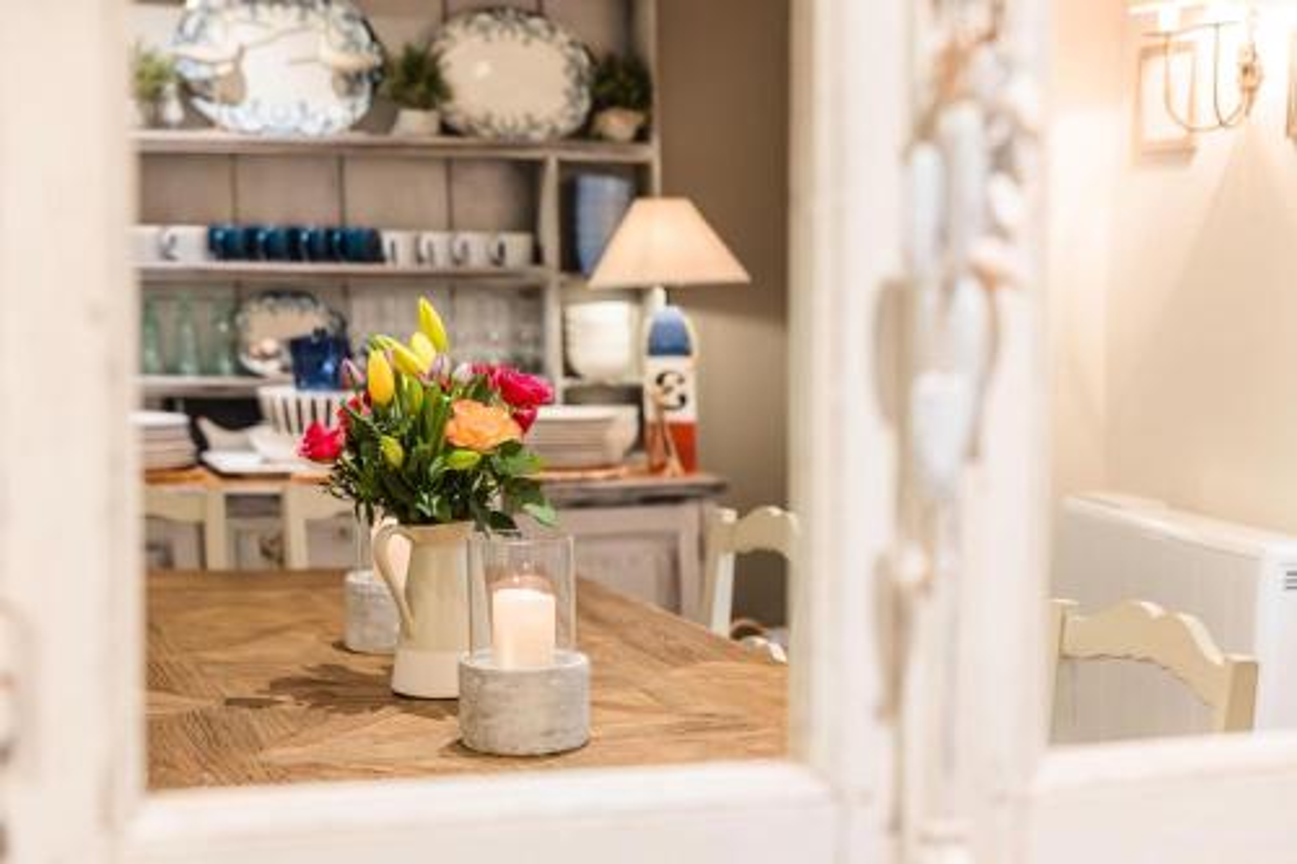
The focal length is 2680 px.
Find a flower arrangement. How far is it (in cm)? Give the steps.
Pixel: (434, 437)
Opposite edges: (312, 424), (538, 465)
Size in the image = sqrt((538 - 312)**2 + (465 - 424)**2) = 230 px
Real size ~ 27.1 cm
Distance = focal length * real size / size in the image = 2680 * 27.1 / 230 = 315.8 cm
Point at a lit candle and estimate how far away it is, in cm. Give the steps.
Pixel: (522, 626)
Opposite edges: (520, 582), (527, 668)
Size in the image = sqrt((527 - 520)**2 + (668 - 582)**2) = 86 px
Real size ~ 9.3 cm
Distance = focal length * real size / size in the image = 2680 * 9.3 / 86 = 289.8 cm
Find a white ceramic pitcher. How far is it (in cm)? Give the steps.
Pixel: (429, 605)
Opposite edges: (426, 525), (431, 696)
Size in the image = sqrt((431 - 426)**2 + (696 - 525)**2) = 171 px
Real size ~ 20.3 cm
Distance = focal length * real size / size in the image = 2680 * 20.3 / 171 = 318.2 cm
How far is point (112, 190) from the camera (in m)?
1.89
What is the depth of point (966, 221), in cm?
191.2
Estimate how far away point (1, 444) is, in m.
1.88
